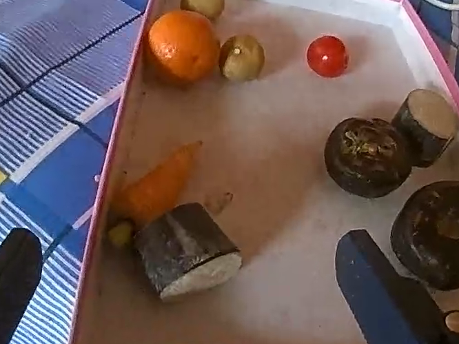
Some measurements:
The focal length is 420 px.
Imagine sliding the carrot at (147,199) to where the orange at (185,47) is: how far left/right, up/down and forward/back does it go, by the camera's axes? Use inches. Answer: right 0.5, up 2.5, forward 2.0
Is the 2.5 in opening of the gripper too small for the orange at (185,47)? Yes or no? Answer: No.
